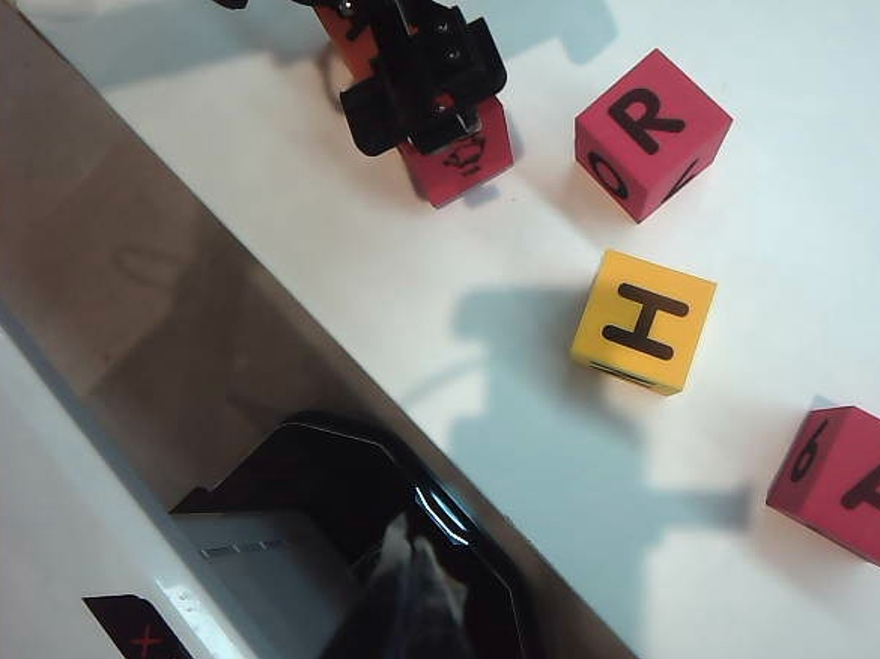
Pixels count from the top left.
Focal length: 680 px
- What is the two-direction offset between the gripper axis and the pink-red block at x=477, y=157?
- 0.2 inches to the right, 1.5 inches down
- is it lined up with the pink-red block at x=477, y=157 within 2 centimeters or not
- nope
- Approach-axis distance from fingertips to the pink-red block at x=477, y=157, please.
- 10.5 inches
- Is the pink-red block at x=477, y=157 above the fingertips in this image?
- yep
